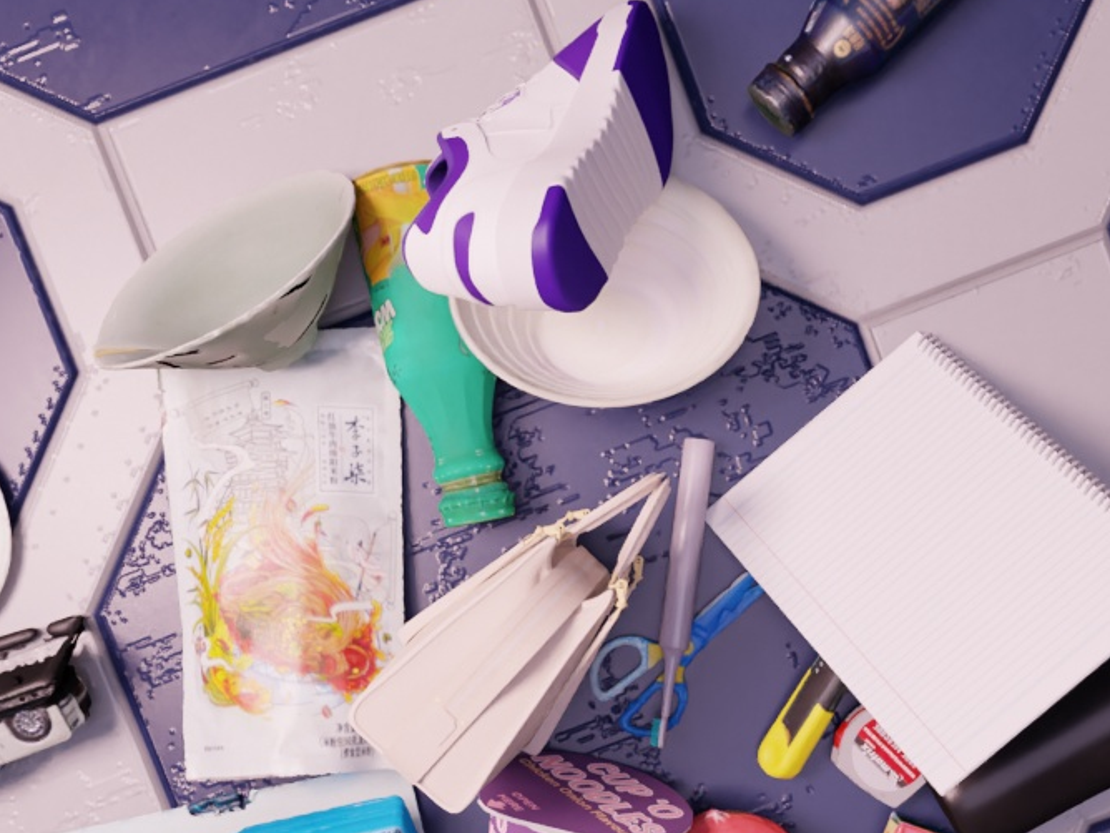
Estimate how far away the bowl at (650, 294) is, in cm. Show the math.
Opposite edges: (487, 369), (745, 233)
Real span parallel to the image plane: about 16.9 cm
Span in pixels = sqrt((745 - 487)^2 + (369 - 233)^2) = 292 px
Focal length: about 1520 px
Depth = focal length * real span / span in pixels = 1520 * 16.9 / 292 = 88.0 cm
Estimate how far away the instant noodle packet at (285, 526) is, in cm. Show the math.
Opposite edges: (324, 331), (350, 772)
Real span parallel to the image plane: about 26.6 cm
Span in pixels = sqrt((350 - 324)^2 + (772 - 331)^2) = 442 px
Depth = focal length * real span / span in pixels = 1520 * 26.6 / 442 = 91.5 cm
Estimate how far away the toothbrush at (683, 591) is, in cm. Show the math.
Opposite edges: (698, 438), (661, 745)
Real span parallel to the image plane: about 18.7 cm
Span in pixels = sqrt((698 - 661)^2 + (745 - 438)^2) = 309 px
Depth = focal length * real span / span in pixels = 1520 * 18.7 / 309 = 92.0 cm
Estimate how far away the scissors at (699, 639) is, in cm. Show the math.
Opposite edges: (745, 573), (637, 738)
Real span parallel to the image plane: about 12.1 cm
Span in pixels = sqrt((745 - 637)^2 + (738 - 573)^2) = 197 px
Depth = focal length * real span / span in pixels = 1520 * 12.1 / 197 = 93.4 cm
